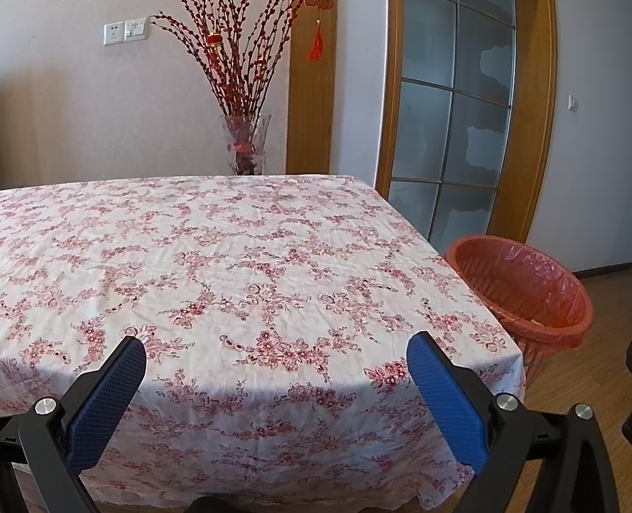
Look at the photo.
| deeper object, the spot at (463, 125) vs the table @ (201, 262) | The spot at (463, 125). |
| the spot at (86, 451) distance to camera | 57 millimetres. |
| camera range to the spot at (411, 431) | 291 millimetres. |
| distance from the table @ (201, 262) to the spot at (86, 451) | 324 millimetres. |
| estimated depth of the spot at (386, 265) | 406 millimetres. |
